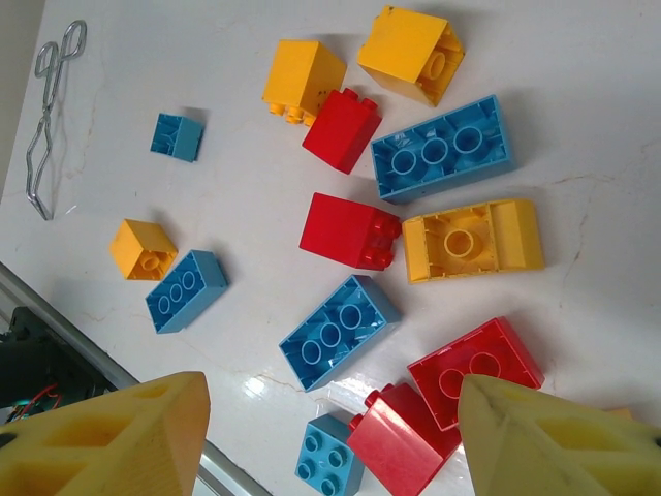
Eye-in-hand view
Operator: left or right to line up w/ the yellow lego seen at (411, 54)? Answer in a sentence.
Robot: The lateral correction needed for the yellow lego seen at (411, 54) is to the right.
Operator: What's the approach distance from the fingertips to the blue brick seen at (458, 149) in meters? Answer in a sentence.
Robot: The forward offset of the blue brick seen at (458, 149) from the gripper's fingertips along the gripper's pointing direction is 0.120 m.
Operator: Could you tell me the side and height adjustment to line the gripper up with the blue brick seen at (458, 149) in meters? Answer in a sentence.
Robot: To face the blue brick seen at (458, 149) head-on, the hand should translate 0.057 m right and 0.029 m up.
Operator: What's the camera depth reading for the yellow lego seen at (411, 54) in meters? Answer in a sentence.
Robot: The yellow lego seen at (411, 54) sits 0.195 m from the camera.
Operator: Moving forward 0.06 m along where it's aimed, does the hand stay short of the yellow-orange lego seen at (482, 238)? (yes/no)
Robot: yes
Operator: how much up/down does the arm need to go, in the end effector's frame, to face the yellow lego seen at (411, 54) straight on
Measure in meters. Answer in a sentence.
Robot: In the eye-in-hand camera, the up/down gap between the gripper's aim and the yellow lego seen at (411, 54) is 0.068 m up.
